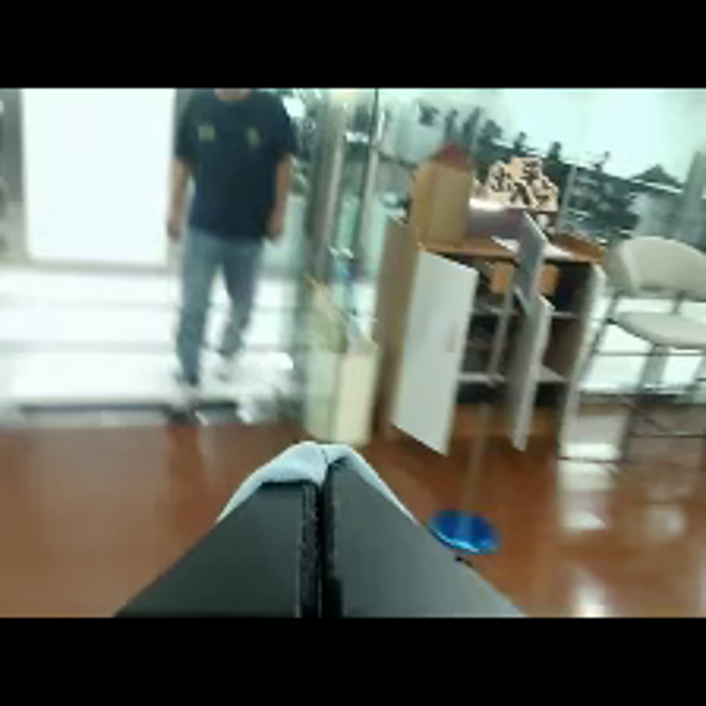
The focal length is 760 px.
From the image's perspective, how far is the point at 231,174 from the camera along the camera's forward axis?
2153 mm

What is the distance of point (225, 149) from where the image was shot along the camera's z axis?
211.4cm
